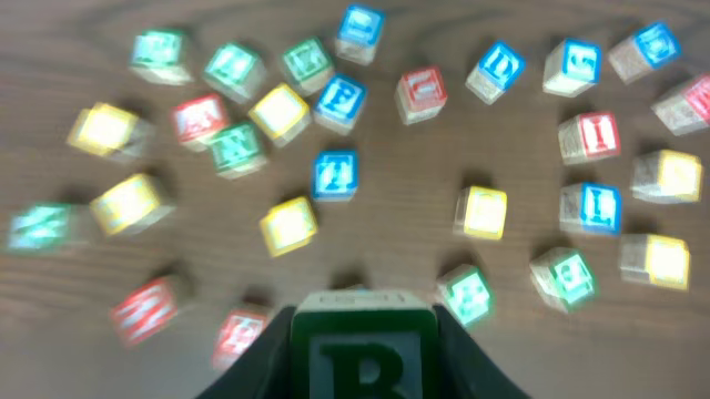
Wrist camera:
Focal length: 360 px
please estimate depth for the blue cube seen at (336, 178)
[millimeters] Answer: 280mm
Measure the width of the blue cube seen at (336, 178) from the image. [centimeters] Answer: 3.4cm
